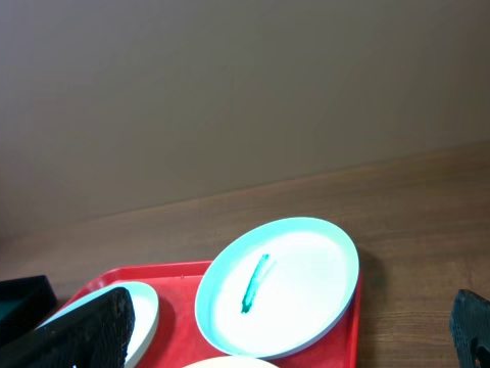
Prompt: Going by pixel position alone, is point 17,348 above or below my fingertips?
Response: below

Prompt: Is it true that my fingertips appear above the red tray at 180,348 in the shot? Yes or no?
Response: yes

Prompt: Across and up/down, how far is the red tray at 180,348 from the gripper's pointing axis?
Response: left: 0.117 m, down: 0.227 m

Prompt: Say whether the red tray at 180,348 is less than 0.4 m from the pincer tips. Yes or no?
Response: yes

